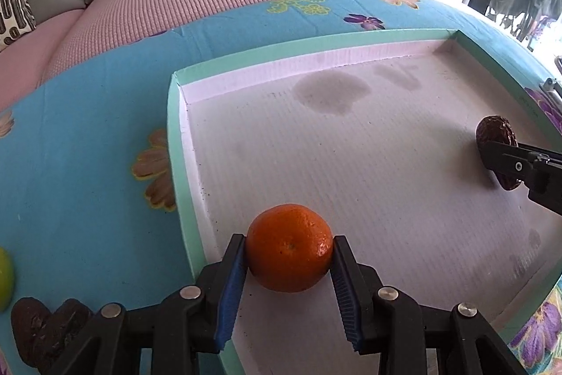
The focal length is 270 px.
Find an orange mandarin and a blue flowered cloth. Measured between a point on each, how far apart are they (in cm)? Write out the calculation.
Orange mandarin: pixel (289, 247), depth ≈ 10.3 cm
Blue flowered cloth: pixel (83, 168), depth ≈ 16.8 cm
Offset across the image ≈ 16.2 cm
Depth offset = 16.8 − 10.3 = 6.5 cm
Distance = √(offset across the image² + depth offset²) = √(16.2² + 6.5²) = 17.5 cm
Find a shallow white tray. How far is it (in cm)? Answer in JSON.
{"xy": [369, 168], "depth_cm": 16.2}
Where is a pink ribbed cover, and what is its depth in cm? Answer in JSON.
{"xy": [215, 5], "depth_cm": 32.8}
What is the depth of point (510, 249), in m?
0.128
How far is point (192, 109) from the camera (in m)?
0.191
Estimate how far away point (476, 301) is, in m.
0.114
